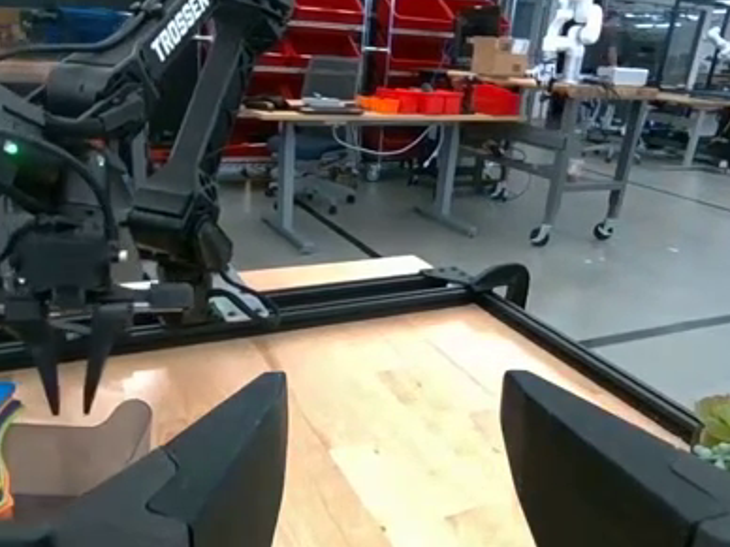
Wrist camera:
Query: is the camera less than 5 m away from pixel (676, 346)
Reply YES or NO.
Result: YES
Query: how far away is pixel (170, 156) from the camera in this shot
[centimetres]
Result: 57.8 cm
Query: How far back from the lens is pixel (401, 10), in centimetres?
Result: 436.6 cm
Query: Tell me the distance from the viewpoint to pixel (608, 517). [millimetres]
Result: 72 mm
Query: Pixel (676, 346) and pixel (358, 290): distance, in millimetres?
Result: 2182 mm
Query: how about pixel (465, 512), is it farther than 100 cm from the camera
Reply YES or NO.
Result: NO
